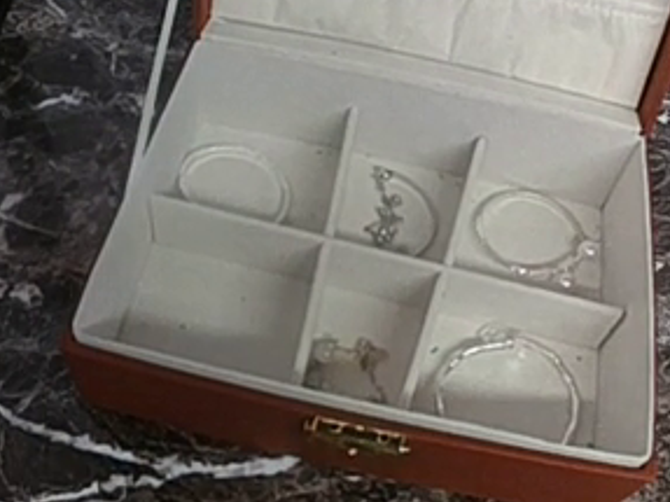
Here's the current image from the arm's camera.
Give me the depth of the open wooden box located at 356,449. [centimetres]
30.0 centimetres.
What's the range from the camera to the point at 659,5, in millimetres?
345 millimetres.
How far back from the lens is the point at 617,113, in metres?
0.376 metres.
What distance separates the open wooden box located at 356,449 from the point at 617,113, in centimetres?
20.8 centimetres.
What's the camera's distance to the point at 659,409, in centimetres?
35.9 centimetres.
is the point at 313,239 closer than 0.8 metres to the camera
Yes.
